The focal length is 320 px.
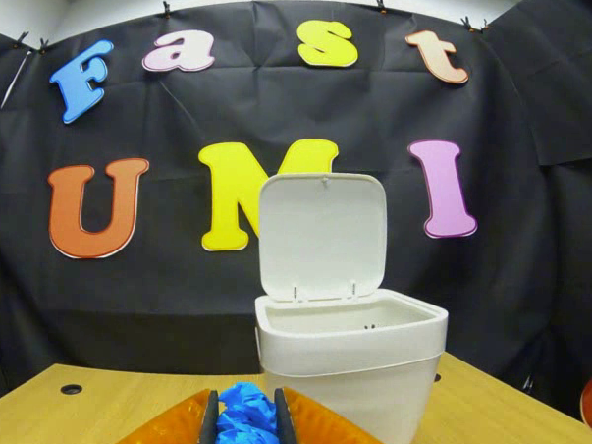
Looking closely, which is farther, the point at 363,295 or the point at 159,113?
the point at 159,113

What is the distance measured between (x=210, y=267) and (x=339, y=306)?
372 mm

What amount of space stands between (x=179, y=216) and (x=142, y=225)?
0.093m

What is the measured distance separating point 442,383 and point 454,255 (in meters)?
0.368

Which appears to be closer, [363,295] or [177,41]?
[363,295]

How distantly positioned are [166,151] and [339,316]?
0.608 m

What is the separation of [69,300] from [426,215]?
0.934 meters

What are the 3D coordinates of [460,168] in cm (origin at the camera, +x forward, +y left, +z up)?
(77.5, -45.7, 17.9)

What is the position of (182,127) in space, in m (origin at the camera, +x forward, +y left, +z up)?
(0.737, 0.280, 0.285)

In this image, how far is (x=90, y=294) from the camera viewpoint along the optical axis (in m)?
0.623

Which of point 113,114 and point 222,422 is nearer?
point 222,422

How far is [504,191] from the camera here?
76.3 cm

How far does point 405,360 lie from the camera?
224 mm

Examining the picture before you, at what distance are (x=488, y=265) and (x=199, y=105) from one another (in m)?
0.909

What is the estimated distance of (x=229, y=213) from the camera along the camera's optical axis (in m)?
0.718

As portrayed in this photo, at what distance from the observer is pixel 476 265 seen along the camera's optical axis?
2.482 ft

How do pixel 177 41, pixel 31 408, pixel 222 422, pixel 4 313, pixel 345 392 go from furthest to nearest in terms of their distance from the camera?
pixel 177 41 → pixel 4 313 → pixel 31 408 → pixel 345 392 → pixel 222 422

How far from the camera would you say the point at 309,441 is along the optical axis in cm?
8.4

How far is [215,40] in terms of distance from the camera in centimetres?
79.8

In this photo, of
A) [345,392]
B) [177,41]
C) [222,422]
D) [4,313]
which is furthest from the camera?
[177,41]

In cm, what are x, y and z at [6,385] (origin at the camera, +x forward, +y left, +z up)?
(49.2, 83.8, -51.7)

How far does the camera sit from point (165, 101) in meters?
0.744

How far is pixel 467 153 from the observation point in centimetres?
78.5
